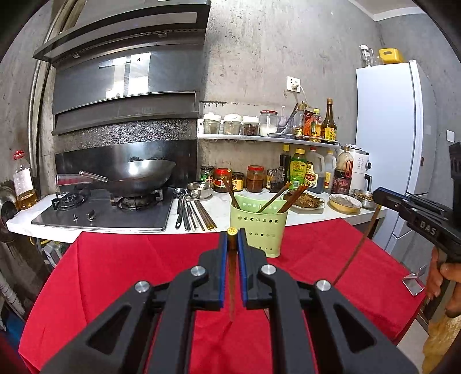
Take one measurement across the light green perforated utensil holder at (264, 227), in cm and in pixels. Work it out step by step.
True size ≈ 13.2 cm
Opposite edges: (230, 223), (284, 229)
Size in pixels = √((284 - 230)² + (229 - 223)²) = 54 px
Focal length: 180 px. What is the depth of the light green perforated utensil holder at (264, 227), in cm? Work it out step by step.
Depth = focal length × true size / size in pixels = 180 × 13.2 / 54 = 44.0 cm
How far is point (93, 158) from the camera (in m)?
0.756
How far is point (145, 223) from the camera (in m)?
0.550
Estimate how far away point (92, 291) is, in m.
0.256
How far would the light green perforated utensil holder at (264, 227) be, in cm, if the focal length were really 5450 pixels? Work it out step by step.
Depth = focal length × true size / size in pixels = 5450 × 13.2 / 54 = 1332.2 cm
